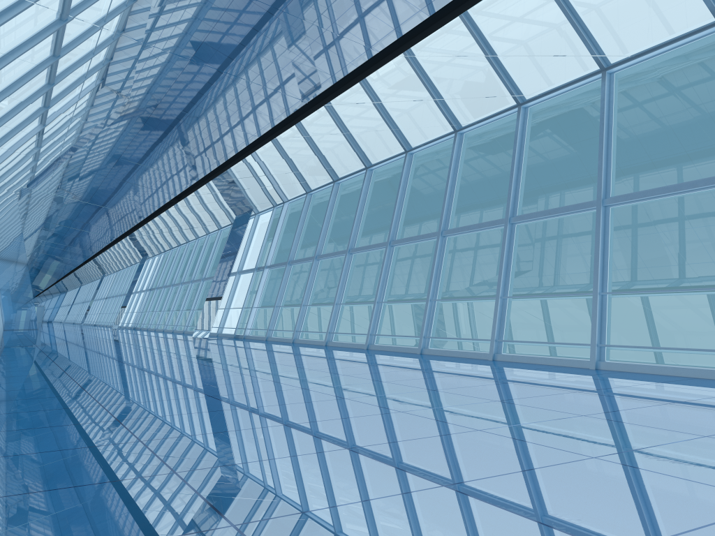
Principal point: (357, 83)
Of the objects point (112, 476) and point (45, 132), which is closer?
point (112, 476)

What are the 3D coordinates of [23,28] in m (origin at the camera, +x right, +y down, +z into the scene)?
(-4.36, -0.73, 7.71)

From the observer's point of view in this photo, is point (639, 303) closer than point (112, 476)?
No

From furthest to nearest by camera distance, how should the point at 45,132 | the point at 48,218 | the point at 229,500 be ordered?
the point at 48,218, the point at 45,132, the point at 229,500

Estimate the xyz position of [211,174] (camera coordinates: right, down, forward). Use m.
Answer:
(-3.27, 2.03, 13.27)

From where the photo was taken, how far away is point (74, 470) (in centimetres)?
316

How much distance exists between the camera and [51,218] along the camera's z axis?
21.1 meters

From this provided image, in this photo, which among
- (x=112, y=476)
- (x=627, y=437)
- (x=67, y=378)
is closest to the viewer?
(x=112, y=476)

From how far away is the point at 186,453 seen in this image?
349 centimetres

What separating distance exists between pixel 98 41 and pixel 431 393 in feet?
19.0

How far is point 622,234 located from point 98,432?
53.3 meters

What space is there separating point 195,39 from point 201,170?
5.88 meters

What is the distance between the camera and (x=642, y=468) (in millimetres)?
2980

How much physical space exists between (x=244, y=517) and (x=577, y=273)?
50.6 meters

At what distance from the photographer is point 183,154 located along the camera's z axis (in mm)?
11652

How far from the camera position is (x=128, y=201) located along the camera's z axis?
646 inches

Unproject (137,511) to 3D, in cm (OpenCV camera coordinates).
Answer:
(-92, 179, 247)

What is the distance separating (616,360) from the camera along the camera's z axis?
46212 millimetres

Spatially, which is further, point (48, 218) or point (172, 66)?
point (48, 218)

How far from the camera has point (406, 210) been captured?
42335 millimetres

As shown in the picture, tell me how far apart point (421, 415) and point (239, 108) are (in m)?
5.49

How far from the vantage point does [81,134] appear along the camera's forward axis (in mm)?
11489

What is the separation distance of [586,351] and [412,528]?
50352 millimetres
